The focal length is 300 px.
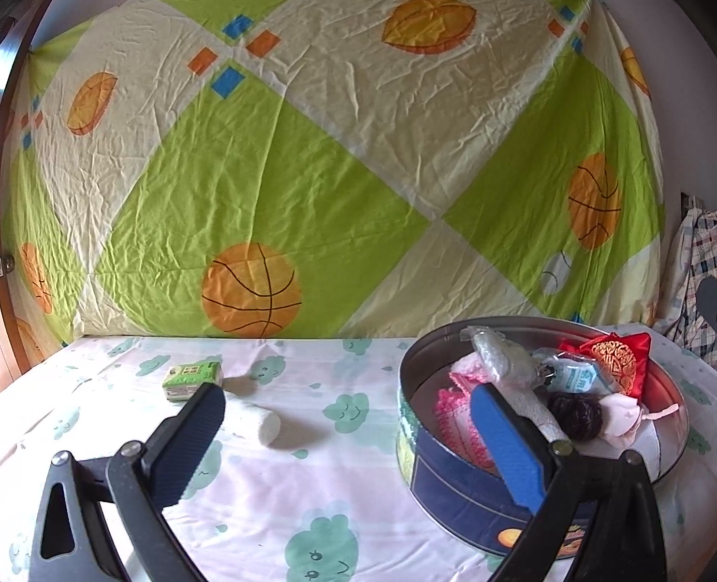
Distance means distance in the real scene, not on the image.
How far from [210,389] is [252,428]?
0.15 metres

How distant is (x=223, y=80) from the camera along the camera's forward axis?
0.29 meters

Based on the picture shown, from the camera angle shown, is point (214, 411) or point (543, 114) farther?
point (543, 114)

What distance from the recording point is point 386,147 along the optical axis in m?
0.33

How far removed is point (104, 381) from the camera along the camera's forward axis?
0.29m

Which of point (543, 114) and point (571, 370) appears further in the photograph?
point (543, 114)

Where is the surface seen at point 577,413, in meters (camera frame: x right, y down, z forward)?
(0.187, 0.101, 0.184)

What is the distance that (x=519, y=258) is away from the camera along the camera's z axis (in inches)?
15.62

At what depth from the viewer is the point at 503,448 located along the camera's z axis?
78 millimetres

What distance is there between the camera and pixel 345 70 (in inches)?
11.66

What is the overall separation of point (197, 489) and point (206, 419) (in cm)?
15.2

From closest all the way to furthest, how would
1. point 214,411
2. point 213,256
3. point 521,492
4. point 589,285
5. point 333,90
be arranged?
point 521,492 < point 214,411 < point 333,90 < point 213,256 < point 589,285

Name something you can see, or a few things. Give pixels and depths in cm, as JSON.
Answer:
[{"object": "desk", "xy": [278, 503], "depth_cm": 16.5}, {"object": "round tin", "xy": [452, 493], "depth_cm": 12.9}]

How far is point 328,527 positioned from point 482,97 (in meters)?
0.48

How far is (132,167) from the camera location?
12.42 inches

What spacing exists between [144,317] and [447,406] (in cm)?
46.8

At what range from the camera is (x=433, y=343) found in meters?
0.29

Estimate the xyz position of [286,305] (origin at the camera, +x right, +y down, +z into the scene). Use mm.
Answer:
(-99, 20, 400)
